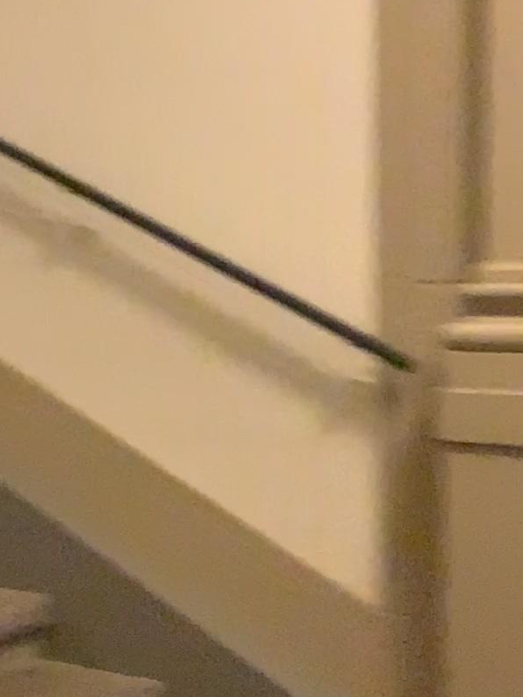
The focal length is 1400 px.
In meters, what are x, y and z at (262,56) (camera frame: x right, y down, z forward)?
(0.00, -0.66, 3.14)

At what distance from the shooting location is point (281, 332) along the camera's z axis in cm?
315

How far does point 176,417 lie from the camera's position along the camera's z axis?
331 cm

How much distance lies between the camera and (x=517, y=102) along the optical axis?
9.13ft

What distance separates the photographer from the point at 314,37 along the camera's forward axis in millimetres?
3068

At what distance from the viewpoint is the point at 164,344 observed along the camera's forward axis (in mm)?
3316

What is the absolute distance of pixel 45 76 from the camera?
3448 millimetres

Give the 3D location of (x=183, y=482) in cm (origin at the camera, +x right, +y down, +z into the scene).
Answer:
(-18, 32, 332)

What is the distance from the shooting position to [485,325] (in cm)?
273

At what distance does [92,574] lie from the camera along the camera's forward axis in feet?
10.8

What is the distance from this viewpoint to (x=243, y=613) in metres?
3.16
